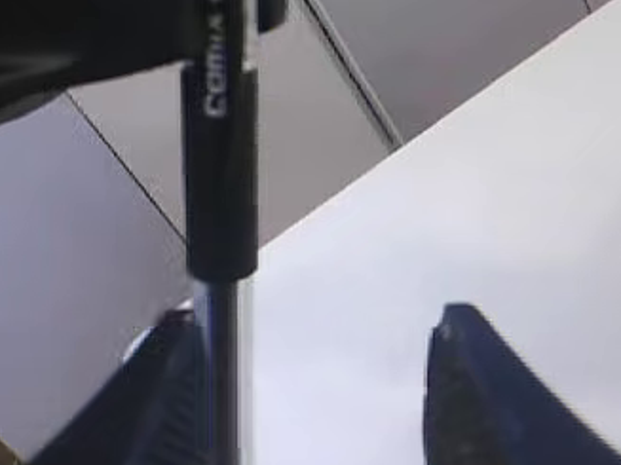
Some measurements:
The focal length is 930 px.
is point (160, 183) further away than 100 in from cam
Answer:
Nope
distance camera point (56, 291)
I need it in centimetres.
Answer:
About 146.5 cm from the camera.
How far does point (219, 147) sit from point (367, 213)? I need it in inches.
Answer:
~27.8 in
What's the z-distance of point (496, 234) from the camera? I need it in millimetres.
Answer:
Maybe 703 mm.
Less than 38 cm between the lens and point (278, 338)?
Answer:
Nope
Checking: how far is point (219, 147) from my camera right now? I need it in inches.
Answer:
4.7 in from the camera.
